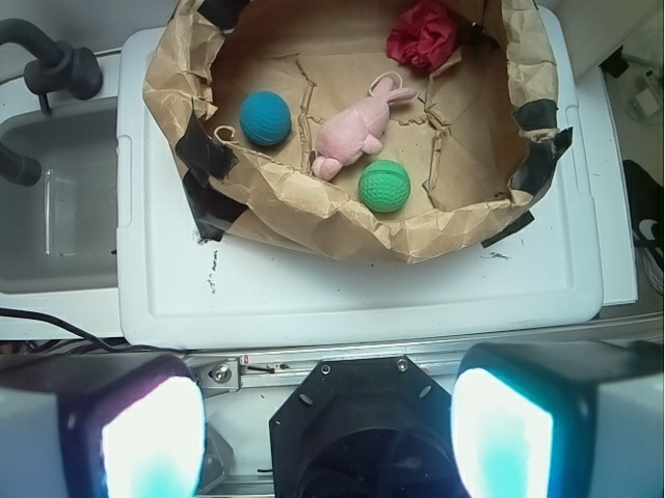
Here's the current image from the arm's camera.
**Question:** How far into the scene is pixel (x=553, y=229), counting from the camera? Answer in m.
**Answer:** 0.290 meters

**Question:** Where in the image do you see a green ball, and how far from the camera (in m)? If it isn't there, say missing.
**Answer:** (x=386, y=187), 0.259 meters

**Question:** Could you tell me how far apart the blue ball near (x=265, y=116) and pixel (x=51, y=67) really are? Answer in m. If it isn't there, say missing.
**Answer:** 0.232 meters

**Question:** how much deeper in the frame is the pink bunny near (x=355, y=130) than pixel (x=175, y=133)
Answer in m. If it isn't there, say missing.
**Answer:** 0.069 meters

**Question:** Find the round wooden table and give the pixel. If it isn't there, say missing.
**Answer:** missing

**Question:** What is the distance between the camera and the white tabletop near (x=342, y=292)? Answer in m. If it isn't there, say missing.
**Answer:** 0.294 meters

